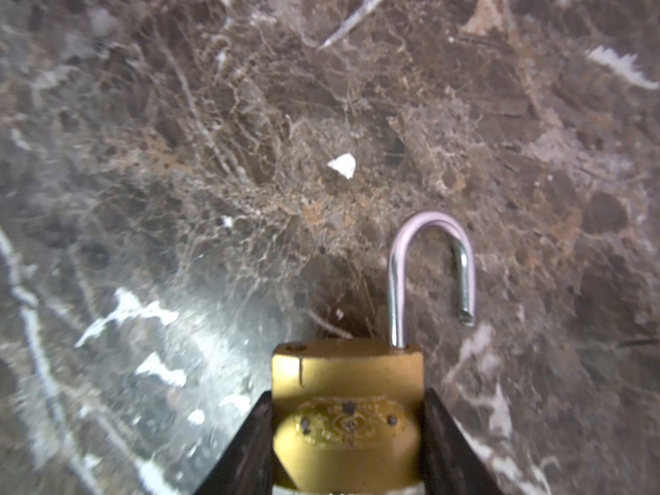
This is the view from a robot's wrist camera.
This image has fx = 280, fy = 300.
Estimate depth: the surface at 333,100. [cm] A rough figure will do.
approximately 11cm

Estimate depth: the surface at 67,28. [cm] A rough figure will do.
approximately 12cm

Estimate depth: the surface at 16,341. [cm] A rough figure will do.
approximately 13cm

